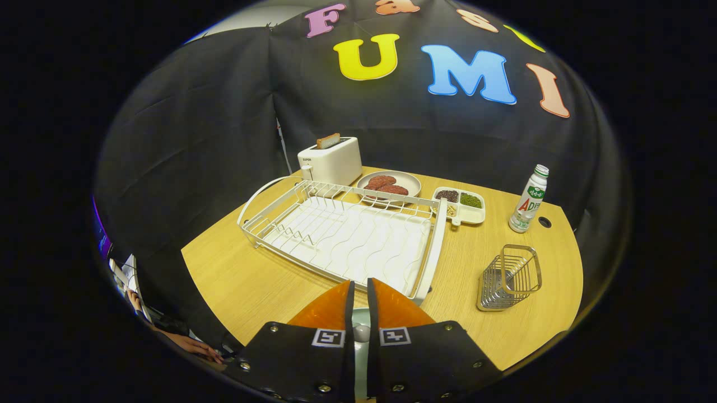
<question>Quick one: depth of the wooden table @ 246,280?</question>
<answer>Approx. 29.9cm.</answer>
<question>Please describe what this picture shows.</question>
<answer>A fisheye view shows a gripper with orange fingers before a table holding a white dish rack, a toaster, a plate of food, a divided container, a bottle and a metal wire basket, with colourful letters on a black curtain behind.</answer>
<question>Quick one: depth of point 467,184?</question>
<answer>Approx. 58.7cm.</answer>
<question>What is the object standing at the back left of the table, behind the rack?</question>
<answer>It is a white toaster with a slice of bread protruding from its top.</answer>
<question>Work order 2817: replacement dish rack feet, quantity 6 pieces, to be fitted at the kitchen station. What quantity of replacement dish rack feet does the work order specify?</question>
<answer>6 pieces</answer>
<question>distance camera the white toaster @ 330,159</question>
<answer>Approx. 47.7cm.</answer>
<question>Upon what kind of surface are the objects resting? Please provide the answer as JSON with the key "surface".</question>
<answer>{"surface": "light wooden table"}</answer>
